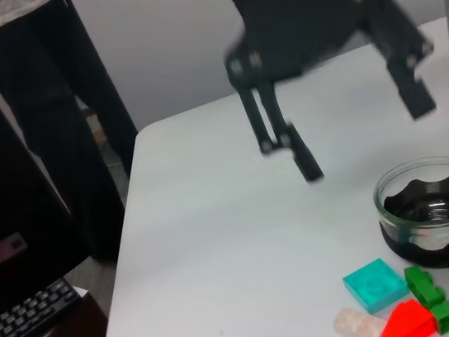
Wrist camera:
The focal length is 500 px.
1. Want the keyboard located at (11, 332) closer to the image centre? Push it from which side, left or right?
left
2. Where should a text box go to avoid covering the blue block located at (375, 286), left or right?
left
